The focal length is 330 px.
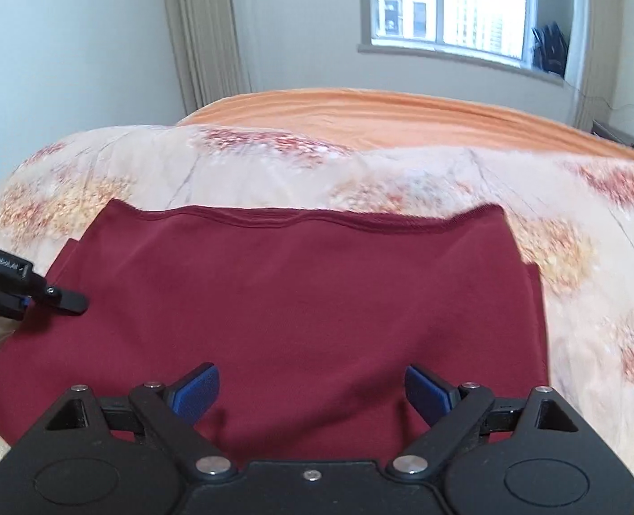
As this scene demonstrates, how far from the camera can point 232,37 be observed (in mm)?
1985

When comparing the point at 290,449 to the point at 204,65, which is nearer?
the point at 290,449

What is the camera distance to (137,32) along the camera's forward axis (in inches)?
63.53

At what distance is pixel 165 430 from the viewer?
62mm

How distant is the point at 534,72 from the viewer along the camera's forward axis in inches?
71.47

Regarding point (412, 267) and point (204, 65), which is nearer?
point (412, 267)

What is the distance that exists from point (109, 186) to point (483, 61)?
248.2 cm

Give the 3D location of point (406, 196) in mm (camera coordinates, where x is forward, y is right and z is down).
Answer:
(331, 91, -63)

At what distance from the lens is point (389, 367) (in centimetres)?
18.1

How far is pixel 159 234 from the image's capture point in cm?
29.6

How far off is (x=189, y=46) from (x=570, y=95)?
111.47 inches

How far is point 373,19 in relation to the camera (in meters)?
1.935

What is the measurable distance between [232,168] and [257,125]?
0.612 m

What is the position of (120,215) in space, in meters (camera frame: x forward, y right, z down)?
(0.320, -0.214, -0.050)

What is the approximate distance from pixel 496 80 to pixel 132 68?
2474 mm

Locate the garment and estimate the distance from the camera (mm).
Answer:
(299, 301), 236 mm

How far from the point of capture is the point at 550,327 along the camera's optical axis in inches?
8.26

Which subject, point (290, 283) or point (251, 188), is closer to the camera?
point (290, 283)

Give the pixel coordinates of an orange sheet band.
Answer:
[398, 112]
